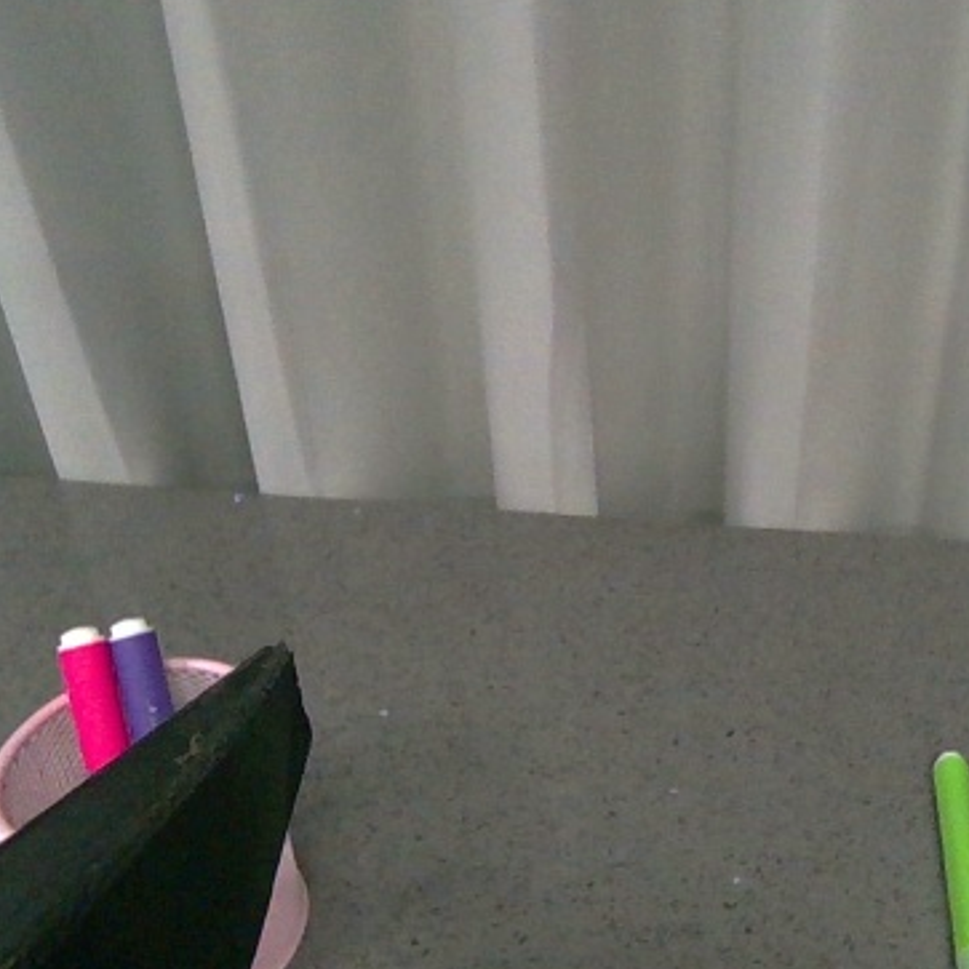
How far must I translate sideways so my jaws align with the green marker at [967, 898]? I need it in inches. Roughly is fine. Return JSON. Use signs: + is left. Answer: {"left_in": -5}
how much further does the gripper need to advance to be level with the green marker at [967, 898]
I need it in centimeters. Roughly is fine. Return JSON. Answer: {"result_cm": 19}
